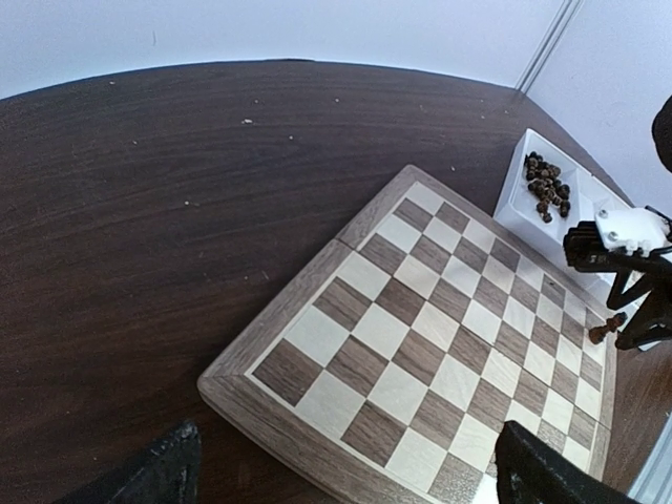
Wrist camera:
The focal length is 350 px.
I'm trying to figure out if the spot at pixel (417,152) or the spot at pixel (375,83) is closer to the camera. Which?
the spot at pixel (417,152)
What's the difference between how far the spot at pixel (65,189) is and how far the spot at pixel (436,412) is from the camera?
0.05 m
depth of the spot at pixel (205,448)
0.17 m
